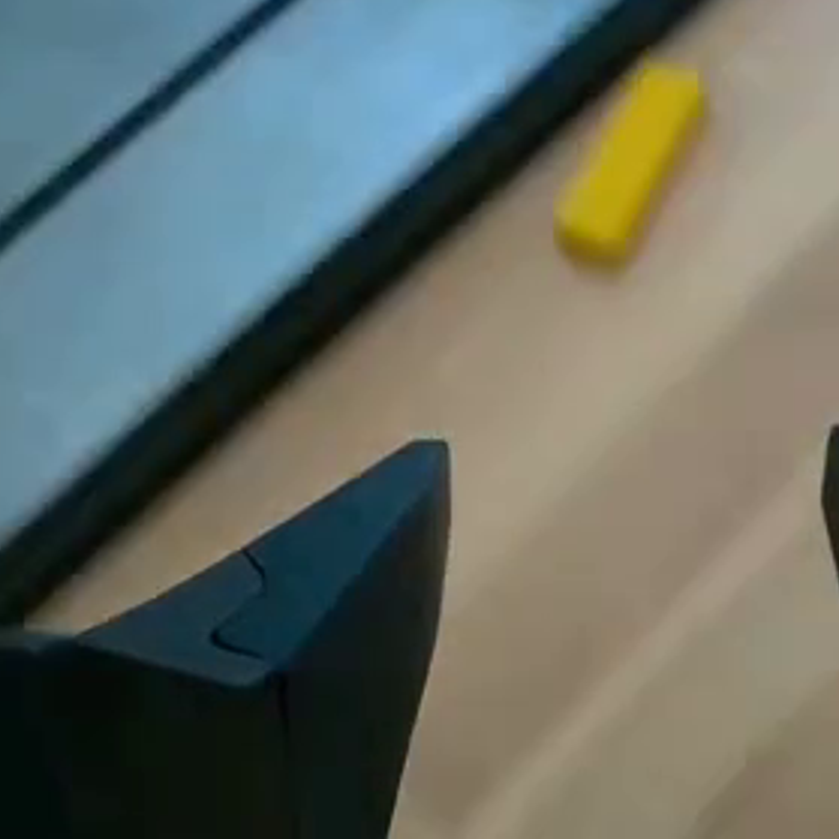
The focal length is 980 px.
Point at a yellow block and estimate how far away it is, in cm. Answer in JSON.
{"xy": [648, 130], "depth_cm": 34.2}
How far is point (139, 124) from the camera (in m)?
1.756
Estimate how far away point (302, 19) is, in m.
1.762
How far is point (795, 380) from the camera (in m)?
0.302
